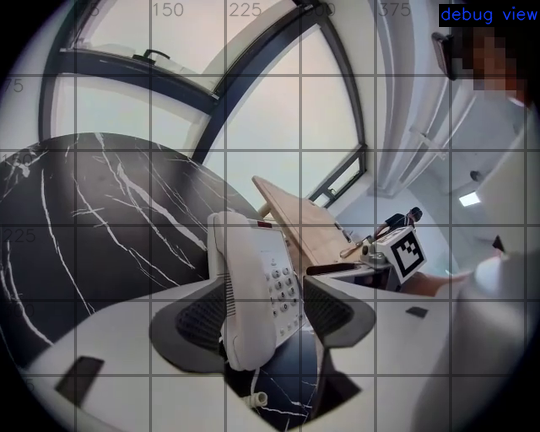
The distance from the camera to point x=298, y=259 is 38 centimetres.
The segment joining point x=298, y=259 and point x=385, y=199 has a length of 346 centimetres.
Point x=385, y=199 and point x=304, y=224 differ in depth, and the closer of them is point x=304, y=224.
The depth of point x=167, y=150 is 31 centimetres.
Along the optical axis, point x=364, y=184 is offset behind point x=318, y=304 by 201 centimetres.
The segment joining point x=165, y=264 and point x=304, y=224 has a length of 50 centimetres.
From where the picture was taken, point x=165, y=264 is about 14 centimetres away.
